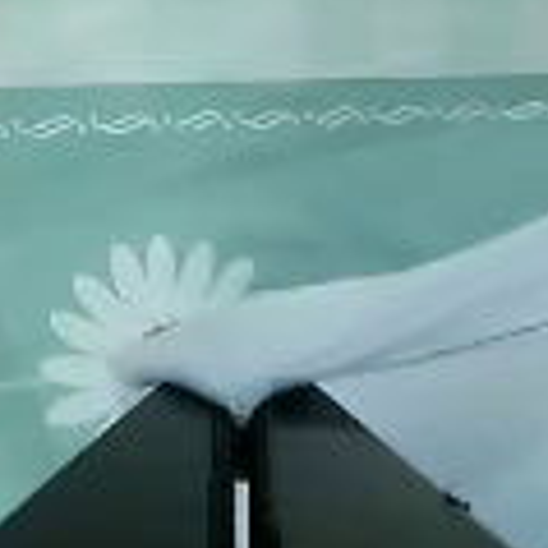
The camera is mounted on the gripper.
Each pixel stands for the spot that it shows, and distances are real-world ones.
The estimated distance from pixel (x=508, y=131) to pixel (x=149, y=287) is 19.8 cm.
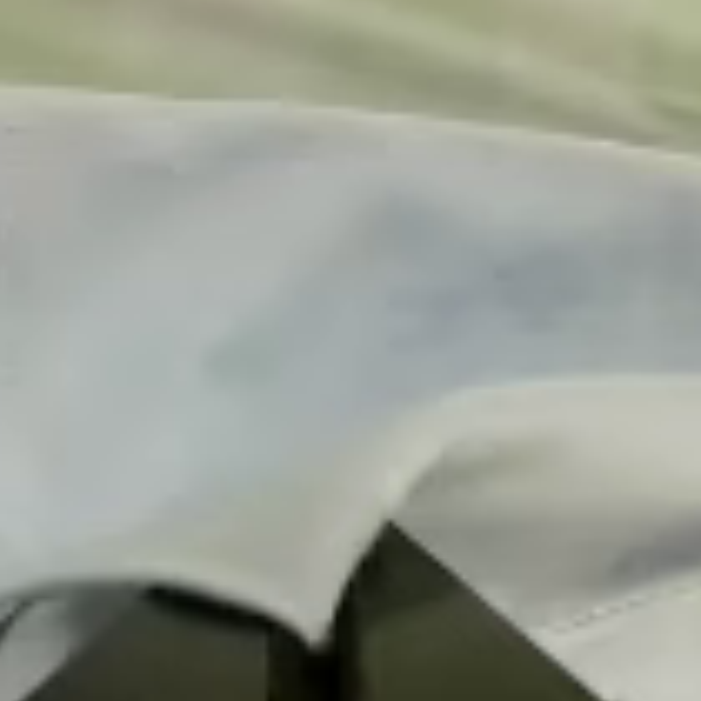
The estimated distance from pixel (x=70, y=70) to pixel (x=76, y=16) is 0.7 cm.
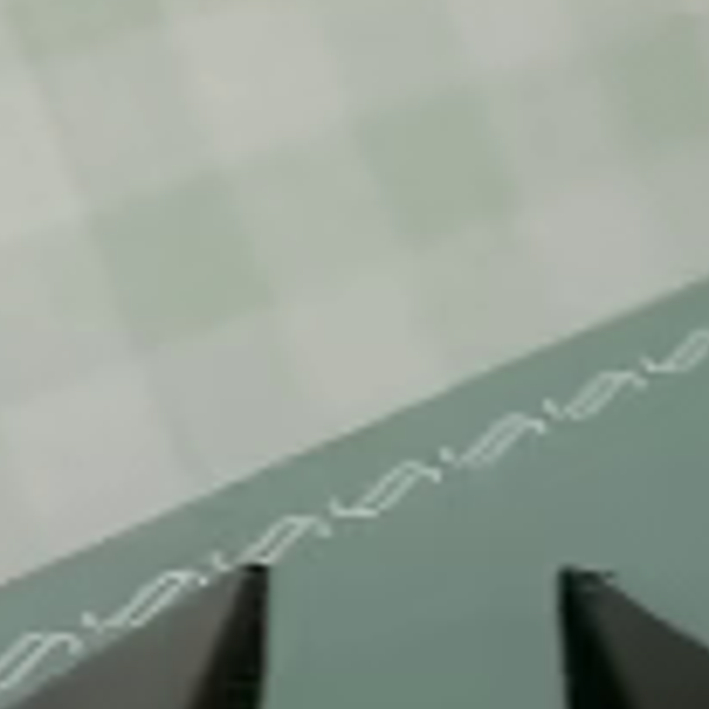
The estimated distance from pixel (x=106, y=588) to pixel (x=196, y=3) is 14.8 cm.
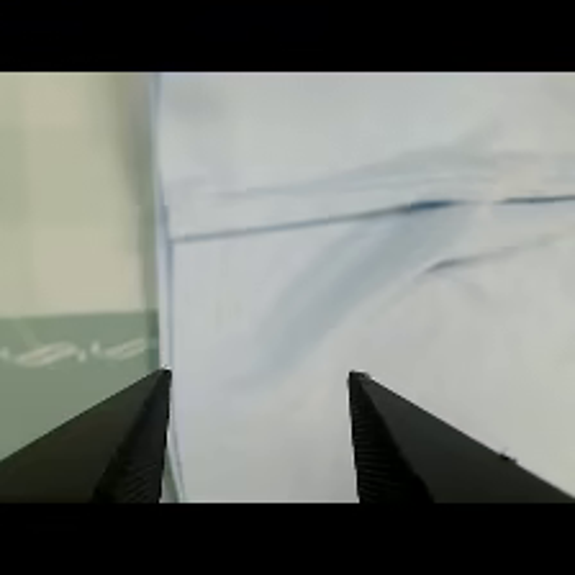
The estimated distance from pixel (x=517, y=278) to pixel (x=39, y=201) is 24.9 cm.
